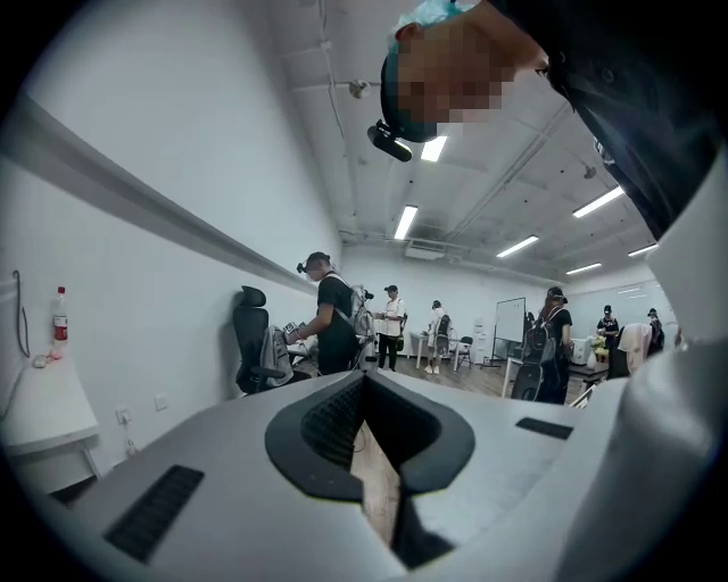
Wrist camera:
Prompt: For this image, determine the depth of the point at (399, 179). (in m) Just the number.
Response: 2.55

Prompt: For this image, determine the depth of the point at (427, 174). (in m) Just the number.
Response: 2.38

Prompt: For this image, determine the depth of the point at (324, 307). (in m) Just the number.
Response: 1.14

